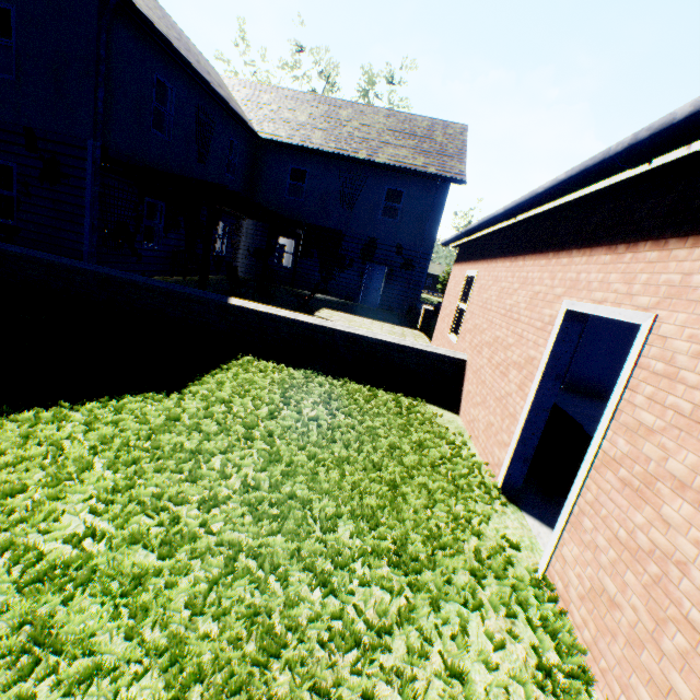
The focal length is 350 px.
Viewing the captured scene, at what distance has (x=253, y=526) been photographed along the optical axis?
2609mm

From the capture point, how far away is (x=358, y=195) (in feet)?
58.3

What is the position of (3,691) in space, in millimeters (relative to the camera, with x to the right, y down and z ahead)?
(-1469, 1451, 1485)

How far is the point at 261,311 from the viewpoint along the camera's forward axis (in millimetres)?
6668

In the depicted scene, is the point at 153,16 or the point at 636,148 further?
the point at 153,16

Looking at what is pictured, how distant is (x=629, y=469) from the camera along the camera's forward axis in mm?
2244

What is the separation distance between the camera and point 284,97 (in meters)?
20.8

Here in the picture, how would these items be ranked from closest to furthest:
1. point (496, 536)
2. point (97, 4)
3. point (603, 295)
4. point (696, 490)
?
point (696, 490) < point (603, 295) < point (496, 536) < point (97, 4)

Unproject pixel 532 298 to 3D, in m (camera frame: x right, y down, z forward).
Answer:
(2.25, -0.64, 4.32)

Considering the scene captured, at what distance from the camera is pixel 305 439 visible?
4.00 meters

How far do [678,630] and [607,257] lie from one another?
259 centimetres

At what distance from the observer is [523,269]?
482 centimetres

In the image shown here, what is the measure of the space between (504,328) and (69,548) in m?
5.07

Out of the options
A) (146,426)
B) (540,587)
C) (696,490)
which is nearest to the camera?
(696,490)

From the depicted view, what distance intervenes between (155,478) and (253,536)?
0.94m

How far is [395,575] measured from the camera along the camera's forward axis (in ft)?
8.24

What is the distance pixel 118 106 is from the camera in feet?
30.7

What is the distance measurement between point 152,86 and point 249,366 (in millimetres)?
10064

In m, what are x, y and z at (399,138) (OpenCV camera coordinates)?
(2.70, -11.50, 19.02)

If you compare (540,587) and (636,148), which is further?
(540,587)

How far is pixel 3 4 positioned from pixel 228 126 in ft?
23.9

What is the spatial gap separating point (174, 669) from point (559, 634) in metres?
2.43

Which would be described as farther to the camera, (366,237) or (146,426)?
(366,237)
